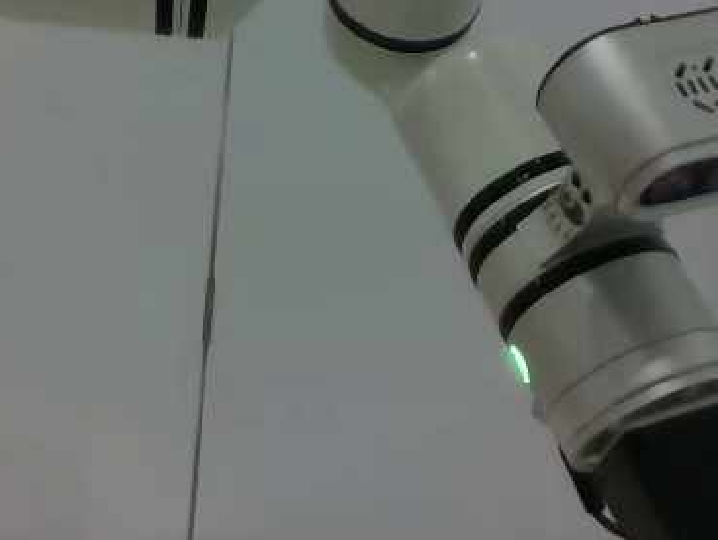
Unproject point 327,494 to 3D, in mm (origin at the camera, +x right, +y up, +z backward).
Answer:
(-21, -151, -804)

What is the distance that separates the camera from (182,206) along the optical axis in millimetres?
764

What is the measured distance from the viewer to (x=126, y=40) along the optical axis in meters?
0.745

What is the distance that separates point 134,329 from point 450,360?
21.6 cm

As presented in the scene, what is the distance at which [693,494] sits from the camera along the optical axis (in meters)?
0.369

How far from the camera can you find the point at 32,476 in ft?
2.475

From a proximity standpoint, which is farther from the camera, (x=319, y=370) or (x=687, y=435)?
(x=319, y=370)

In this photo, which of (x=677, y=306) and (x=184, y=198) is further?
(x=184, y=198)

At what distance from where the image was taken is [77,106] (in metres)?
0.742

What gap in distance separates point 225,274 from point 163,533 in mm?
175

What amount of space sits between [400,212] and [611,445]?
428 millimetres

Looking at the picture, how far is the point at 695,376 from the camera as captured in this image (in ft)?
1.239

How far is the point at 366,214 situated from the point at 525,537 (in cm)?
25.2

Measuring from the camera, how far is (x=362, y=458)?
80.7 centimetres

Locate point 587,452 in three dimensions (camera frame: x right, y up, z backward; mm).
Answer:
(73, -59, -391)

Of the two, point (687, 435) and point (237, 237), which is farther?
point (237, 237)

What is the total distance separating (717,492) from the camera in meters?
0.369

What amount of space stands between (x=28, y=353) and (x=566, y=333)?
0.452 meters

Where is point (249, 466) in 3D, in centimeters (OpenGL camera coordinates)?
(-7.3, -13.1, -79.0)

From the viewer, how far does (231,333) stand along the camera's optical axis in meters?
0.779

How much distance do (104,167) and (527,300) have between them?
1.367 ft
